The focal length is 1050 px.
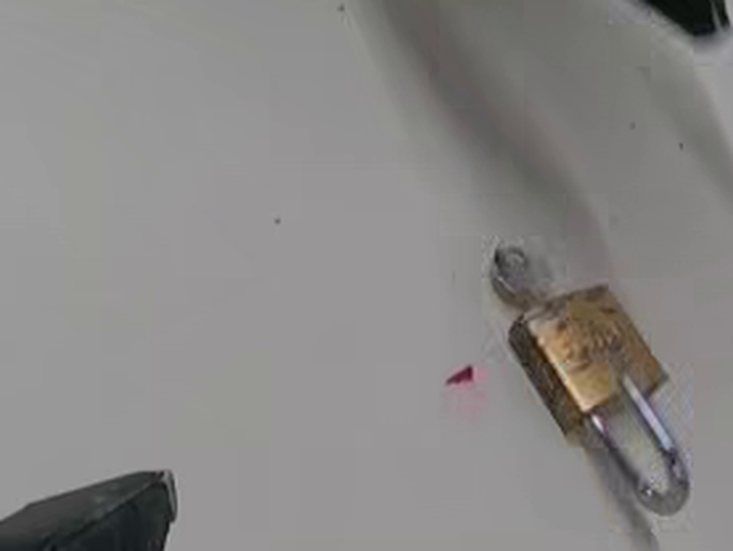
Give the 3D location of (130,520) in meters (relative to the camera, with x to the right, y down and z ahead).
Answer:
(-0.021, 0.022, 0.092)

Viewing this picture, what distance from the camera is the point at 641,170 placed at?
24.3 cm

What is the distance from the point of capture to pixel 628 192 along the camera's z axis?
0.781ft

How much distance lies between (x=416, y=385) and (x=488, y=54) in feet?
0.303

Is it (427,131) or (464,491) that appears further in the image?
(427,131)

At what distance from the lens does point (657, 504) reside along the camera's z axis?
19.1cm

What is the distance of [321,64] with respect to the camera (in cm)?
22.7

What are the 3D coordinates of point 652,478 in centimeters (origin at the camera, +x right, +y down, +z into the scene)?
(5.5, 3.9, 19.3)

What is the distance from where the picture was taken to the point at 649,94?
0.850 feet

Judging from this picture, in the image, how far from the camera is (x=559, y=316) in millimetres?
200

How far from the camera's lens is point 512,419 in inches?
7.57

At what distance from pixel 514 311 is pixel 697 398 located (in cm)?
4.3

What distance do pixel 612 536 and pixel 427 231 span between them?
7.1 cm

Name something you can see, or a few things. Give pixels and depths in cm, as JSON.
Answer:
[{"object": "key", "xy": [512, 271], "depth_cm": 21.3}]

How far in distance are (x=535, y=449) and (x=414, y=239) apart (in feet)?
0.160

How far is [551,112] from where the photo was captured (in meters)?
0.243
